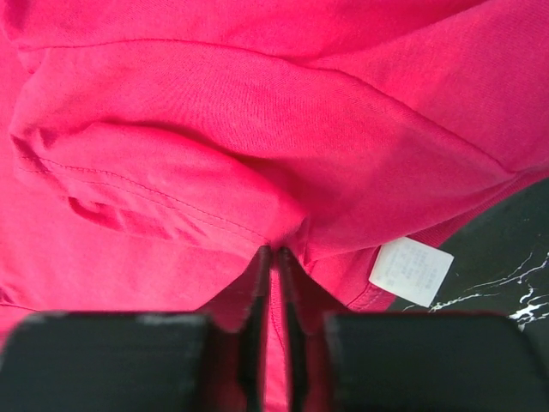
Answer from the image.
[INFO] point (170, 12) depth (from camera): 124 millimeters
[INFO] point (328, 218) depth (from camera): 147 millimeters
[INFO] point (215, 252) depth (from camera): 184 millimeters
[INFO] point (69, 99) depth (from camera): 142 millimeters
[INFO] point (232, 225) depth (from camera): 150 millimeters
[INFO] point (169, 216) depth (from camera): 166 millimeters
